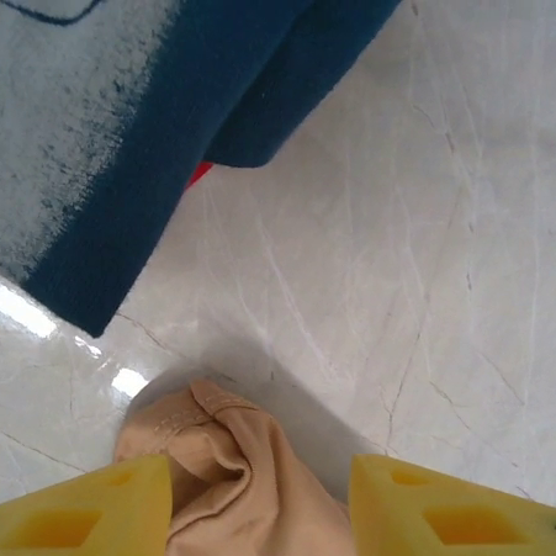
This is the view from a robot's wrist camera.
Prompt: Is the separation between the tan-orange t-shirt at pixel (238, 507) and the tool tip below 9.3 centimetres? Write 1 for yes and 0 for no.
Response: 1

